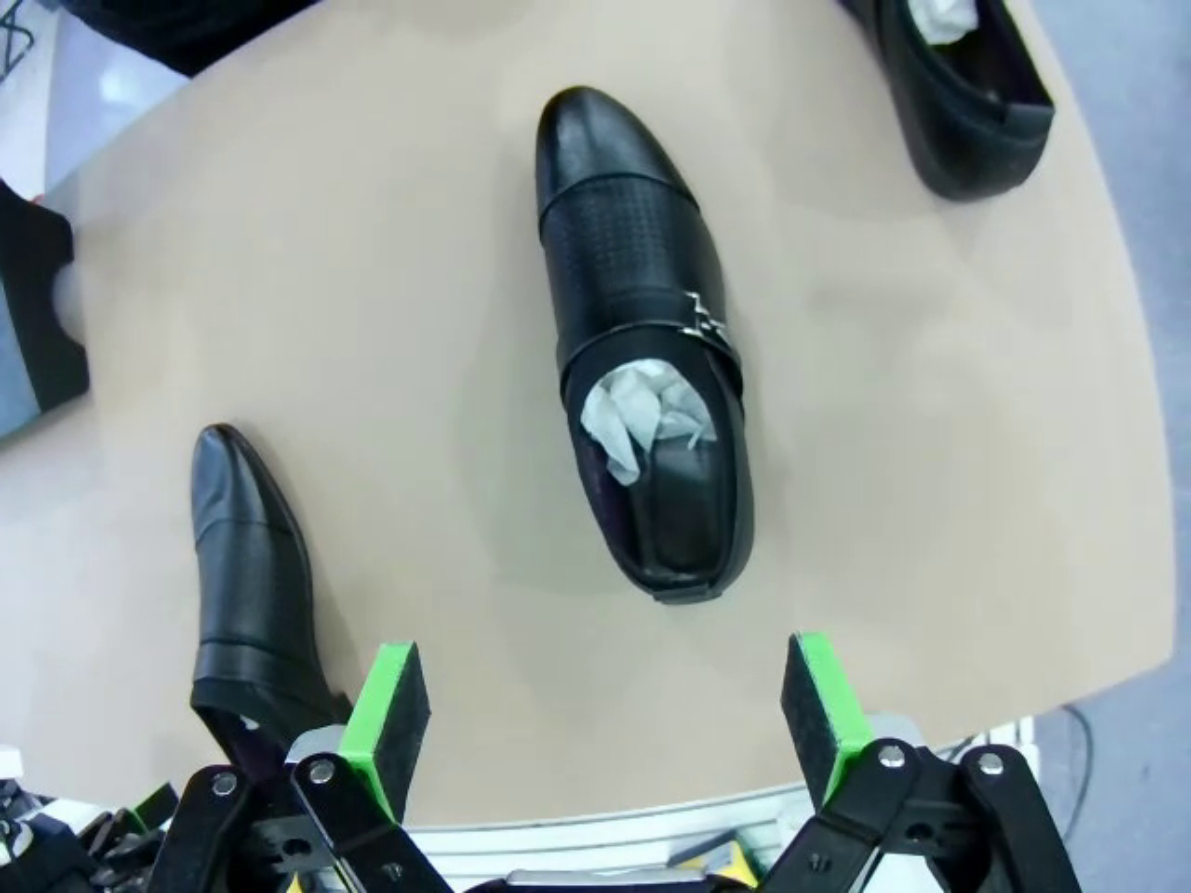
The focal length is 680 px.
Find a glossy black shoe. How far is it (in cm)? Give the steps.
Pixel: (626, 240)
Edge pixels: (556, 355), (724, 331)
Size in the image = sqrt((724 - 556)^2 + (355 - 331)^2) = 170 px
Physical size ≈ 7.6 cm
Distance from the camera = focal length * physical size / size in the image = 680 * 7.6 / 170 = 30.4 cm
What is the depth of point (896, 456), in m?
0.35
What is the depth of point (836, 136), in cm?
33.5
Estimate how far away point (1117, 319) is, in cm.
31.3
